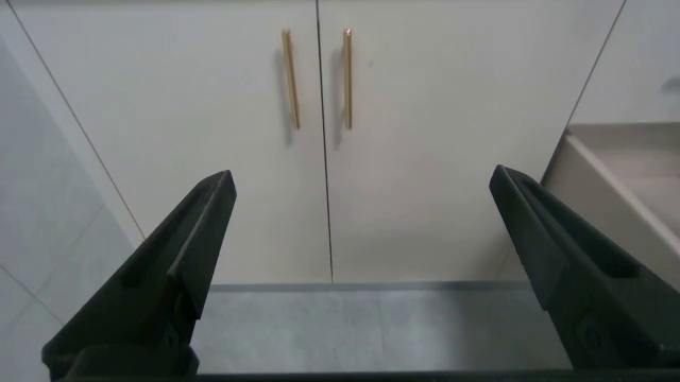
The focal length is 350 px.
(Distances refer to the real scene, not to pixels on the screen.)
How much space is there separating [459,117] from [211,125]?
401 mm

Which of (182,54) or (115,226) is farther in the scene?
(115,226)

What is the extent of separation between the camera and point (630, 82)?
0.519 m

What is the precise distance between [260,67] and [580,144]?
536 mm

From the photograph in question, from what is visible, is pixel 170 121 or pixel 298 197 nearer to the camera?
pixel 170 121

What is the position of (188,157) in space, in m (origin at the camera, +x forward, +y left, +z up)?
(0.608, 0.263, 0.067)

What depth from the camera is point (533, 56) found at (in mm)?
491

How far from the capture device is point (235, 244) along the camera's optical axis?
0.770 m

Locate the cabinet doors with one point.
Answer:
[318, 117]

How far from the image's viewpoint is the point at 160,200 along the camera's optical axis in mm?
676

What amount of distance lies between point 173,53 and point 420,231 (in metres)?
0.557

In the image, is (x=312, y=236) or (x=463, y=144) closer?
(x=463, y=144)

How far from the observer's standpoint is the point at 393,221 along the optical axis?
28.42 inches

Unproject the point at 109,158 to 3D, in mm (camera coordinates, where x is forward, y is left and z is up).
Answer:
(609, 404, 65)

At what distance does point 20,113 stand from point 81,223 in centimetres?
20.7

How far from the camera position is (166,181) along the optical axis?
0.645 metres

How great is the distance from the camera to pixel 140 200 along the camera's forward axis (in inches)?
26.60

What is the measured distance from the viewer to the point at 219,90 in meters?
0.525
